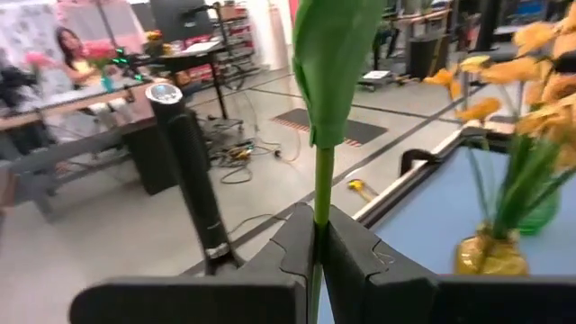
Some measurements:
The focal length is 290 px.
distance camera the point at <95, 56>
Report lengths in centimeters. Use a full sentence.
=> From where the picture was taken, the point at <95, 56> is about 236.7 centimeters away.
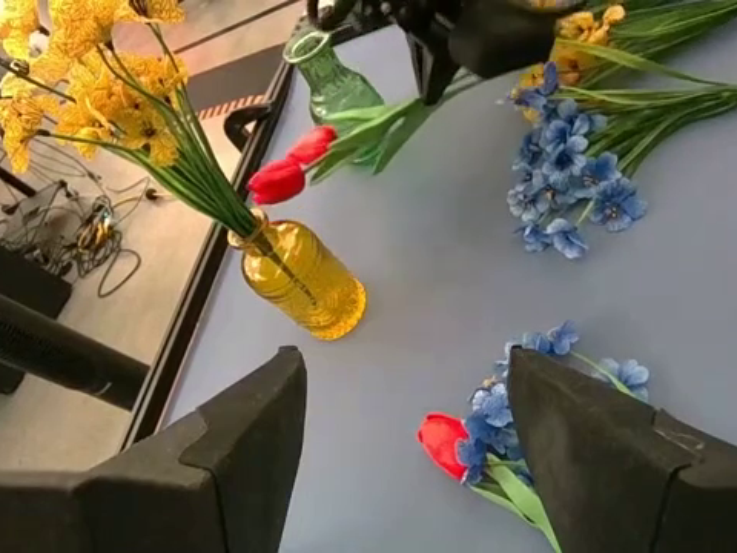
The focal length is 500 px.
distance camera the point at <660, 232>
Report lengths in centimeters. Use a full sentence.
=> From where the picture was taken, the point at <660, 232> is about 33.5 centimeters away.
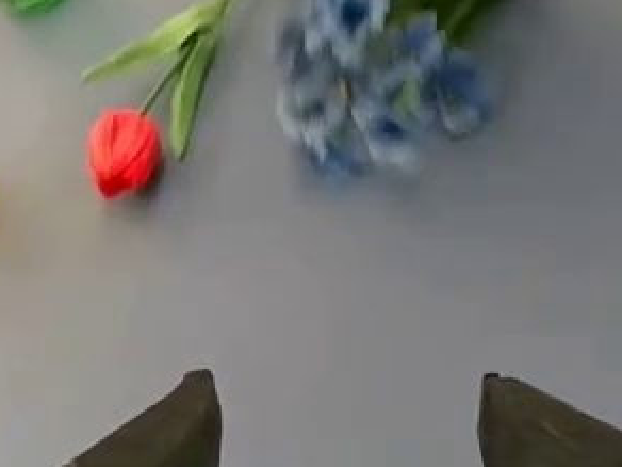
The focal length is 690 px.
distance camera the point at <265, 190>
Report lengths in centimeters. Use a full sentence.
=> From where the picture was taken, the point at <265, 190> is about 33.0 centimeters away.
